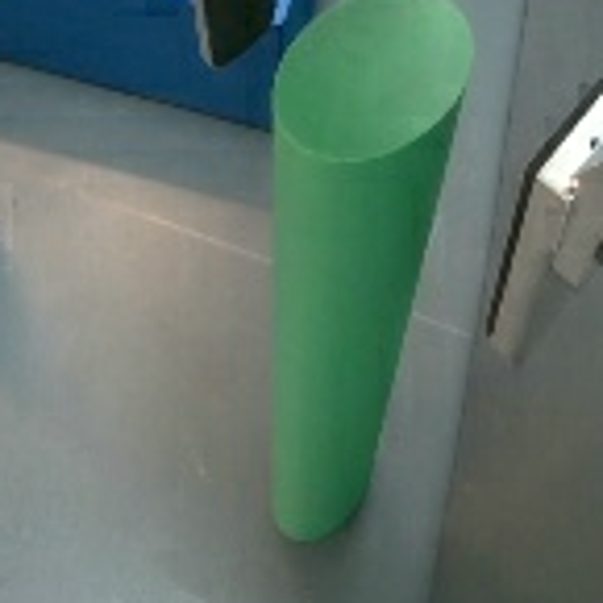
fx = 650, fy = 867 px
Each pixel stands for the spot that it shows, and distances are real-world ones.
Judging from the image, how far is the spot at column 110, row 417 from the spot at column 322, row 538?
0.087m
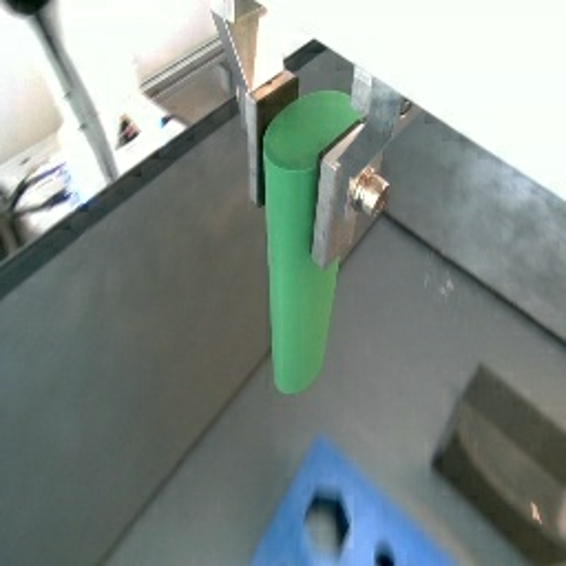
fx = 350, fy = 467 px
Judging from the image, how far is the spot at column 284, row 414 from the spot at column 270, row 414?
0.016m
